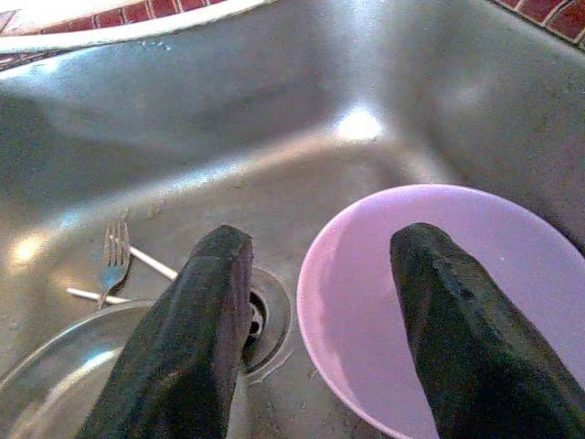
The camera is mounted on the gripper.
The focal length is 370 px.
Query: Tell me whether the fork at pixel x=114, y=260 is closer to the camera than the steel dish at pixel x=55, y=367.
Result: no
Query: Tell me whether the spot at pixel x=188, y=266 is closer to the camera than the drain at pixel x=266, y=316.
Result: yes
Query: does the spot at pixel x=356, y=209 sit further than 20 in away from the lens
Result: no
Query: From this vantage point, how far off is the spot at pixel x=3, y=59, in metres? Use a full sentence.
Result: The depth of the spot at pixel x=3, y=59 is 0.237 m.
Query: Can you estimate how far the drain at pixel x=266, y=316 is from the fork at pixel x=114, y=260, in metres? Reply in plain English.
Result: Straight-line distance, the fork at pixel x=114, y=260 to the drain at pixel x=266, y=316: 0.143 m.
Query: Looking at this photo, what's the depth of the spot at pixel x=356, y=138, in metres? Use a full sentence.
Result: The spot at pixel x=356, y=138 sits 0.322 m from the camera.
